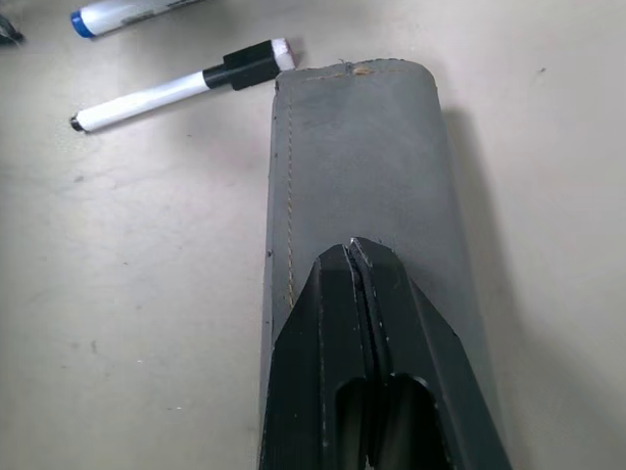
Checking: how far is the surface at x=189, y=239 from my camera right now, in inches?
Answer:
6.2 in
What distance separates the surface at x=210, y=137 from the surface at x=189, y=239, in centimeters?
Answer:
4.8 cm
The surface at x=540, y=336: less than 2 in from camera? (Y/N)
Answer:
N
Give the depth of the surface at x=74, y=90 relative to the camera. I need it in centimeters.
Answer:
20.9 cm
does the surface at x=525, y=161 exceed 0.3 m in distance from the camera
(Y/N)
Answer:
N
